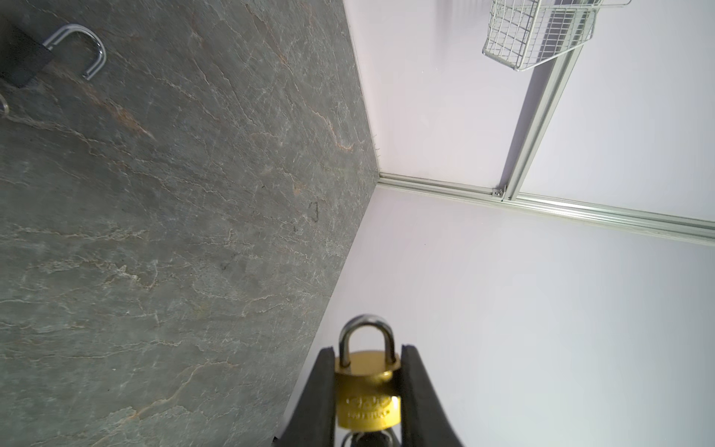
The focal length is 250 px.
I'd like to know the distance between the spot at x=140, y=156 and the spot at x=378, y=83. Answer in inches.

Approx. 20.2 in

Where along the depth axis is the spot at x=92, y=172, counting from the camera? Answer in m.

Approx. 0.195 m

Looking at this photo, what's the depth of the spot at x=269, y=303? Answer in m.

Approx. 0.425 m

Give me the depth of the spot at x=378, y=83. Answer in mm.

Approx. 602 mm

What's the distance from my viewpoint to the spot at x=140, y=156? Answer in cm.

Approx. 22.2 cm

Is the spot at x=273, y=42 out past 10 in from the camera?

Yes

